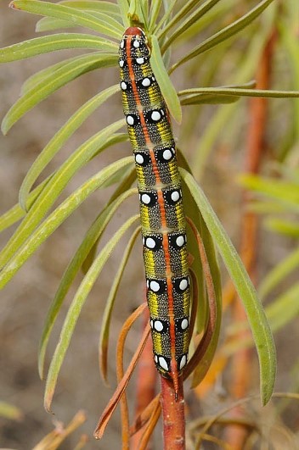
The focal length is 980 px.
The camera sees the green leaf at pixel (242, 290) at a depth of 19.1 centimetres.
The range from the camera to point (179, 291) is 19.3 centimetres.
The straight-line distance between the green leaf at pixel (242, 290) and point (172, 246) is 1.6 centimetres.
